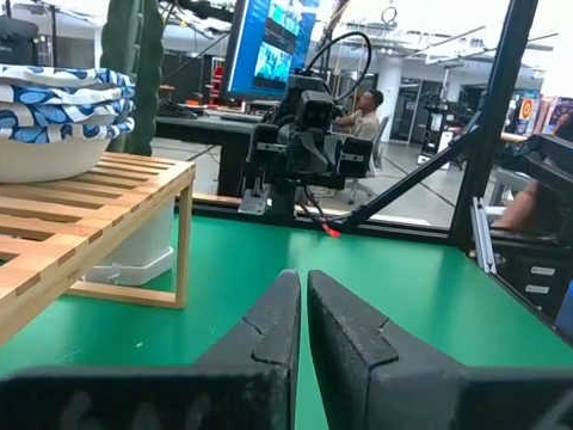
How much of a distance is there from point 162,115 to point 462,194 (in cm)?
89.1

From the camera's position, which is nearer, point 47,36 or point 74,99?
point 74,99

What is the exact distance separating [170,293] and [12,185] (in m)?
0.245

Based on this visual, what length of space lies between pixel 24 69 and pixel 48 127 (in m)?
0.034

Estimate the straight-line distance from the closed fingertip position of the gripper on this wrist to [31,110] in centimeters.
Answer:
20.1

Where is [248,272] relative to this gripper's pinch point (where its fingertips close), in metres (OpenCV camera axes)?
(-0.061, 0.064, 0.454)

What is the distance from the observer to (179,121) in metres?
1.182

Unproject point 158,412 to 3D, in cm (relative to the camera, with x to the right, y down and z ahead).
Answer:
(-1.2, 1.8, 3.5)

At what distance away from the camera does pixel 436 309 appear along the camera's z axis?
1.751ft

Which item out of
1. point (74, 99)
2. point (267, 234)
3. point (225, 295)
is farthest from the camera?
point (267, 234)

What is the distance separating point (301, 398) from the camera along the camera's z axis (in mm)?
349

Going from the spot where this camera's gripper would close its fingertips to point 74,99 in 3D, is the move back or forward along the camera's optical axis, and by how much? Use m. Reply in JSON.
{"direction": "forward", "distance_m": 0.121}

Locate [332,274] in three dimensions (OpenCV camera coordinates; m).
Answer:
(0.070, 0.091, 0.598)

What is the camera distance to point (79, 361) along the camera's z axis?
1.133 ft

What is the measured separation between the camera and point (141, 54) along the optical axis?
0.440 metres

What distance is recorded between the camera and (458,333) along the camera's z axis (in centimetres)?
48.2

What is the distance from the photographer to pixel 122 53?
0.430 m

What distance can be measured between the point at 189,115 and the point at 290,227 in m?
0.696

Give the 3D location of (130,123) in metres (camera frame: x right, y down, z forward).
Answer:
(-0.126, -0.074, 0.306)

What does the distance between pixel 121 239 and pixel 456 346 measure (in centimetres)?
39.9

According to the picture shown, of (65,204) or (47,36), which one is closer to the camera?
(65,204)

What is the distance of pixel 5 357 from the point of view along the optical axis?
33.5cm

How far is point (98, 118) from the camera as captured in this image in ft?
0.826

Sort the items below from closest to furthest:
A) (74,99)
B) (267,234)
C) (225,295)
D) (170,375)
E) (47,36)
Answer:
(170,375) < (74,99) < (225,295) < (267,234) < (47,36)

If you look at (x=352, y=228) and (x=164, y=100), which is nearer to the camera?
(x=352, y=228)

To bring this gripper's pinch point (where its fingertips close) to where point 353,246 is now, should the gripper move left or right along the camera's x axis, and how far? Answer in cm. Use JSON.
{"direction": "right", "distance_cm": 11.9}

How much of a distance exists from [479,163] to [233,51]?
67.1 centimetres
